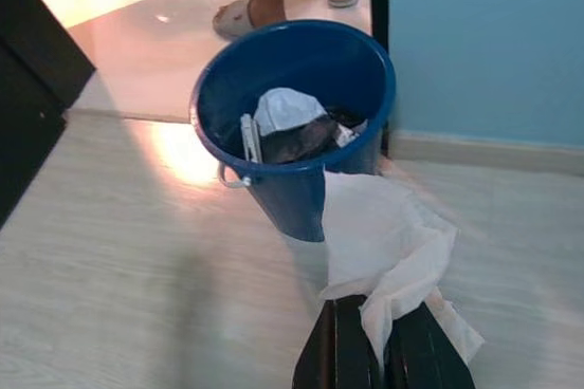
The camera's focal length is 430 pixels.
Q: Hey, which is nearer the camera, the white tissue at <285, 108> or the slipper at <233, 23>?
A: The white tissue
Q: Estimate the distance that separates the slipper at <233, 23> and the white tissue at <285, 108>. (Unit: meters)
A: 0.445 meters
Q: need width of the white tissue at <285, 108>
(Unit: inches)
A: 2.8 inches
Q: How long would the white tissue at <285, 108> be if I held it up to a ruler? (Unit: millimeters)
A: 107 millimeters
